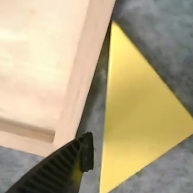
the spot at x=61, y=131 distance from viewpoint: 128 millimeters
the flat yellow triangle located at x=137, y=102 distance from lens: 116 millimeters
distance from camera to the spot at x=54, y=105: 129 millimeters
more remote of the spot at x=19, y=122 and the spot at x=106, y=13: the spot at x=19, y=122
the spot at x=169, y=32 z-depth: 113 millimeters
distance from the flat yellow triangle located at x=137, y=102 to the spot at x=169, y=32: 36 millimeters
